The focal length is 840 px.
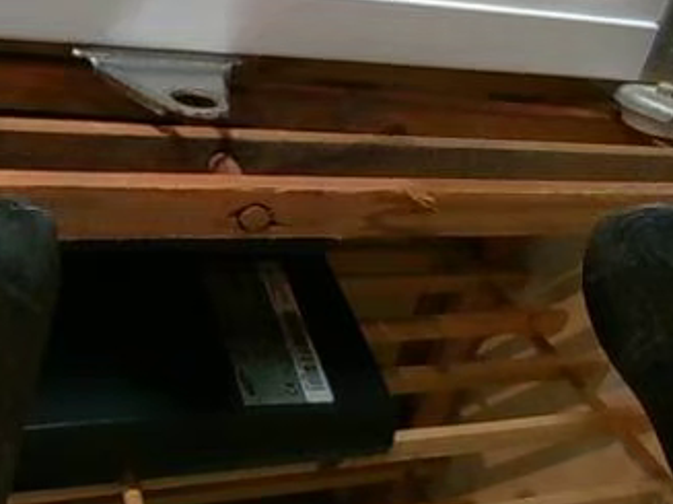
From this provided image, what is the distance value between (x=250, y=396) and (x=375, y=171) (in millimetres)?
154

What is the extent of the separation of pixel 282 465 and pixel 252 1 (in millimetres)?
210

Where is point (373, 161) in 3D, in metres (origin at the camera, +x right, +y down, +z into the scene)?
(0.010, -0.026, 0.236)

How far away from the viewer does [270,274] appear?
0.420 metres

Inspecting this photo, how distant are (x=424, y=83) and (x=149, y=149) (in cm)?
11.7

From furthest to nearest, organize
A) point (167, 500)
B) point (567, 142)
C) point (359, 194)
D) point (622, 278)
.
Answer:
point (167, 500) → point (567, 142) → point (359, 194) → point (622, 278)

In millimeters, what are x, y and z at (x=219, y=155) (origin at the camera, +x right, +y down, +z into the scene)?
(-31, -26, 218)

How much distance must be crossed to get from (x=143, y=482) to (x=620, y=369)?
27.7cm

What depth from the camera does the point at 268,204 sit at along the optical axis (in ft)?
0.659

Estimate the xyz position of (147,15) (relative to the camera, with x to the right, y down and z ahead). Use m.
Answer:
(-0.053, -0.067, 0.226)

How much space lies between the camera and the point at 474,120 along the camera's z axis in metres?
0.294

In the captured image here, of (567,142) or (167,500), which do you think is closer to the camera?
(567,142)

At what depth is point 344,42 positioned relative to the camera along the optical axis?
0.845 feet

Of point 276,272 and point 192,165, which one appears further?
point 276,272

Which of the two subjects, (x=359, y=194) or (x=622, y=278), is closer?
(x=622, y=278)

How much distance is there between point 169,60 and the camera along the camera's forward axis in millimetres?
228

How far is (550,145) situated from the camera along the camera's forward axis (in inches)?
10.52

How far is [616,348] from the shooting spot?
98mm

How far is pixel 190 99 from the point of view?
8.56 inches

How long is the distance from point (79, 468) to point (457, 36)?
8.45 inches

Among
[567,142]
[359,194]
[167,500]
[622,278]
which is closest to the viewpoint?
[622,278]

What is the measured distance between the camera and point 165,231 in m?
0.194

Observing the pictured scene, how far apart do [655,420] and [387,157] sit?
6.07 inches
